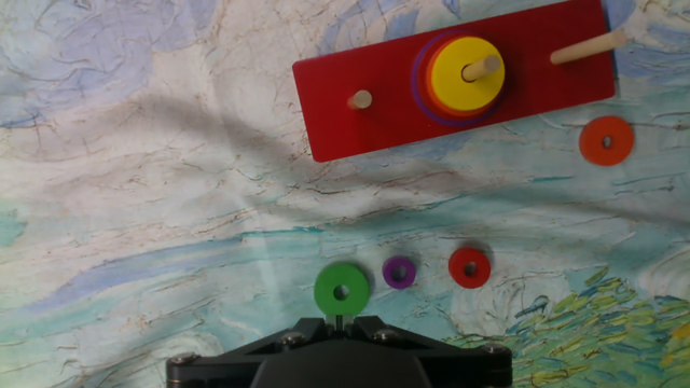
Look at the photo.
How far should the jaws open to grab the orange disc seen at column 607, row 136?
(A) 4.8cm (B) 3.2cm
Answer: B
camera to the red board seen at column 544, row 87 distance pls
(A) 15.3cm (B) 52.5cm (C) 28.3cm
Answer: C
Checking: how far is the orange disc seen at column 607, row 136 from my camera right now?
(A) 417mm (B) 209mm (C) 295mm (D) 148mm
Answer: C
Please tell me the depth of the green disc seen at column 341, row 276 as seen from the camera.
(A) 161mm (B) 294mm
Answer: B
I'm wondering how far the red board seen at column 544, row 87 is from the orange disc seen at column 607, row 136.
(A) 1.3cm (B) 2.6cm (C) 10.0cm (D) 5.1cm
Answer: D
